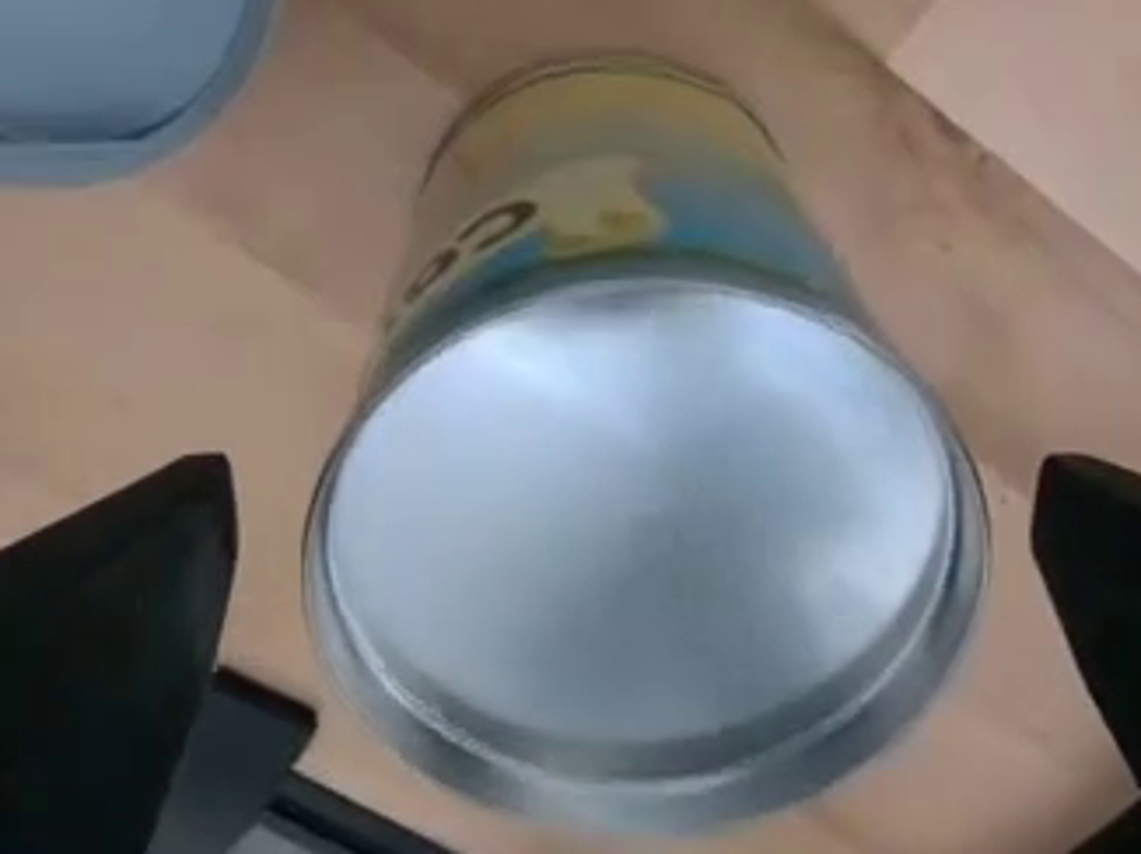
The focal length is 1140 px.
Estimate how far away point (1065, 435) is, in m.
0.215
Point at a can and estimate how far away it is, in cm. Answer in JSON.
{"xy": [649, 526], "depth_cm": 10.6}
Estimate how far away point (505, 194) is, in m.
0.129
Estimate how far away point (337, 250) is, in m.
0.199
